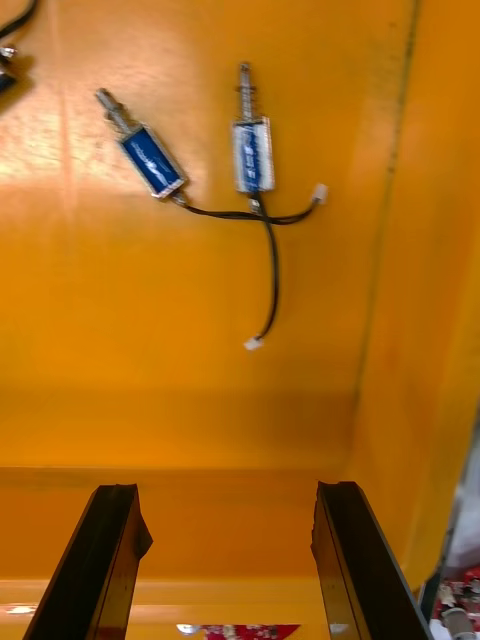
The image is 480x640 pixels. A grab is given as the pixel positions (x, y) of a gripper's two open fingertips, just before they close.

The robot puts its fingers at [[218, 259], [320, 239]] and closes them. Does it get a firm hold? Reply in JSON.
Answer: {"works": true}

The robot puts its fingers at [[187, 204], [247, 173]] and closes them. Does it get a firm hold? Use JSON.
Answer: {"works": false, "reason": "too_narrow"}

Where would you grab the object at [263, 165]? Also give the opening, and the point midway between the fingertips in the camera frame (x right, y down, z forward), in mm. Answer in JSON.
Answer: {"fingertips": [[145, 221], [297, 154]], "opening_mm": 76, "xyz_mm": [-5, -56, 180]}

